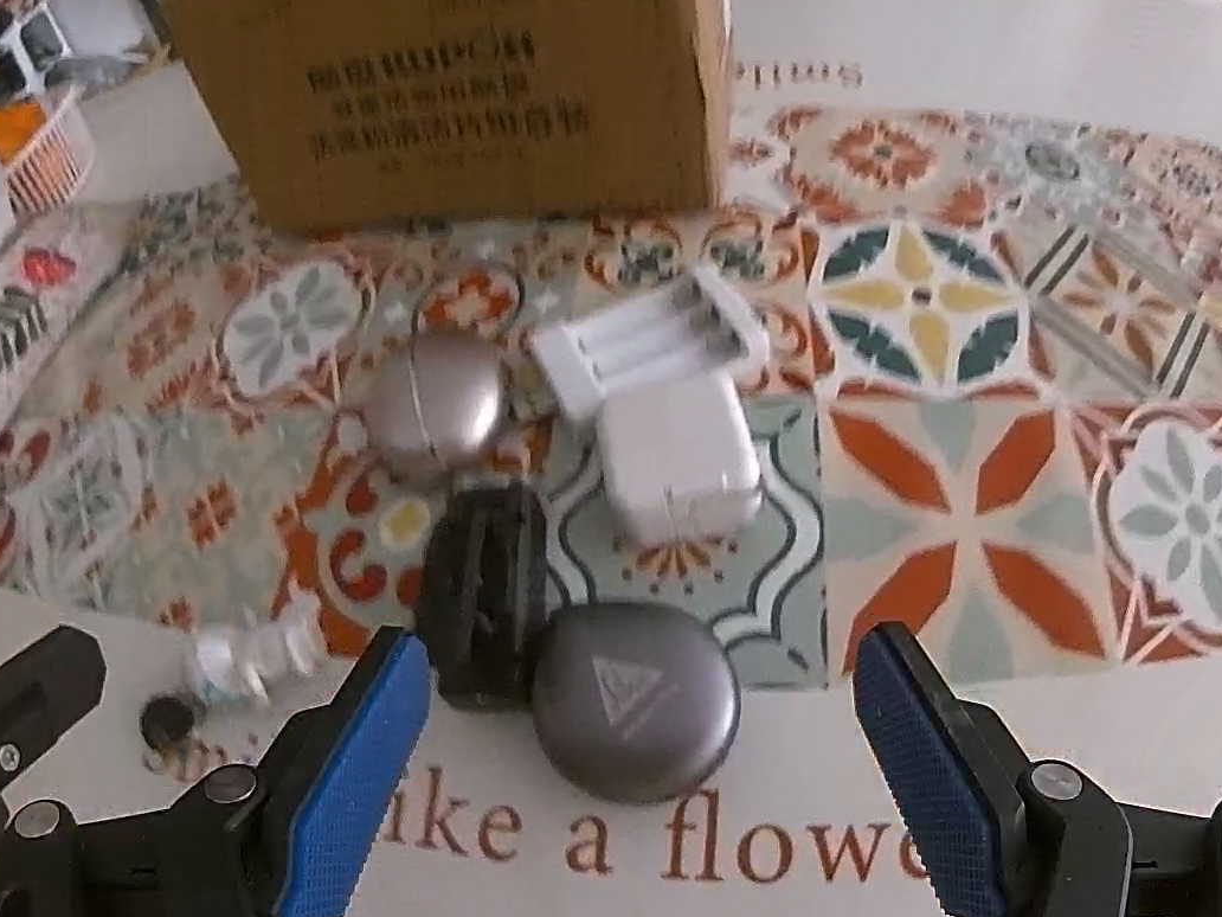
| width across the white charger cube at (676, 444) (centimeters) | 4.3 |
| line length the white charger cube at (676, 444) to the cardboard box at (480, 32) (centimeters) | 17.0 |
